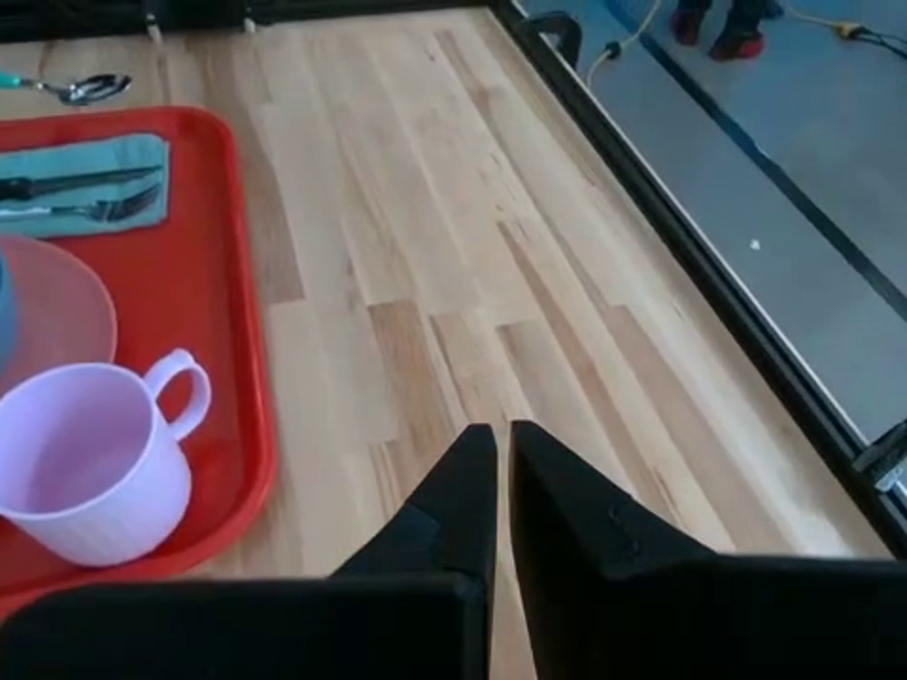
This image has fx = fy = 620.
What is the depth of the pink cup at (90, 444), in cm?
32.7
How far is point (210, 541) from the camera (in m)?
0.339
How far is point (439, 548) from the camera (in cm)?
6.3
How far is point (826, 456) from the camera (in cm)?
42.2
